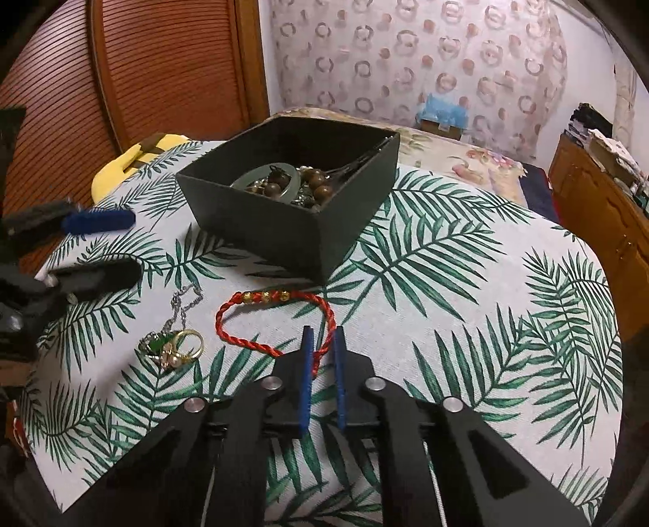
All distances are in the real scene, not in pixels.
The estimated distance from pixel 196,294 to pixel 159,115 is 98 cm.
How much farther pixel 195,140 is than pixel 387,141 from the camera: 74 cm.
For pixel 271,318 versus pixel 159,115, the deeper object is pixel 159,115.
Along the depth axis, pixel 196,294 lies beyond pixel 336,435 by 5 cm.
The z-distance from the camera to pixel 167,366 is 12 cm.
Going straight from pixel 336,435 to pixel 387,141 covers 18 cm.
